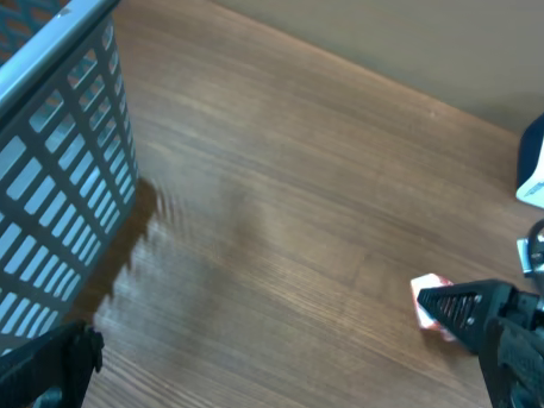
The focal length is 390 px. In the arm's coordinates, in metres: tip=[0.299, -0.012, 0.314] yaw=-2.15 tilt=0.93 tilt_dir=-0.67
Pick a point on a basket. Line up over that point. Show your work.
Basket: at (22, 165)
Spot straight below the gripper: (245, 383)
Offset right in the picture ≈ -0.141 m
Offset up in the picture ≈ 0.104 m
Picture right, in the arm's axes = (cos(yaw), sin(yaw)) = (cos(-2.15), sin(-2.15)) = (-0.547, -0.837)
Picture up, in the arm's axes = (-sin(yaw), cos(yaw)) = (0.837, -0.547)
Move = offset right * picture right + offset up * picture up = -0.141 * (-0.547, -0.837) + 0.104 * (0.837, -0.547) = (0.164, 0.061) m
Target = tip + move = (0.299, -0.012) + (0.164, 0.061) = (0.463, 0.049) m
Length of the move = sqrt(0.164^2 + 0.061^2) = 0.175 m
Lined up before moving (within 0.02 m)? 0.175 >= 0.02, so no
